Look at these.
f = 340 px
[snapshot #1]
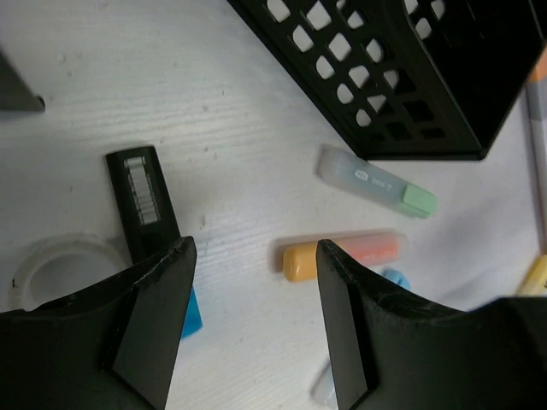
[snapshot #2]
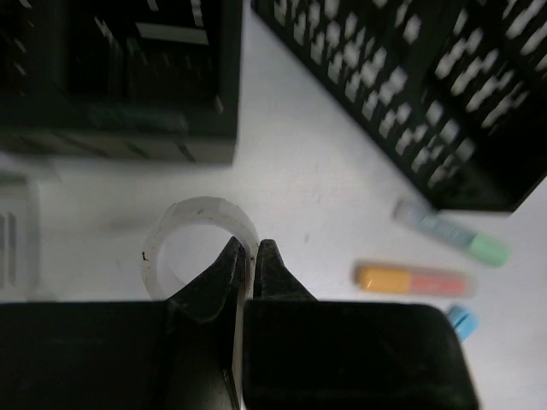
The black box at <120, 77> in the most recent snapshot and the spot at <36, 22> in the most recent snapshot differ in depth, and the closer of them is the spot at <36, 22> in the most recent snapshot.
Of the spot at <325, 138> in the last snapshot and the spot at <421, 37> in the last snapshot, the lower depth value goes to the spot at <421, 37> in the last snapshot.
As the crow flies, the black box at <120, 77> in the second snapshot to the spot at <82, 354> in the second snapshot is 285 millimeters.
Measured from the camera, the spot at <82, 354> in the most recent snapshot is 31 millimeters away.
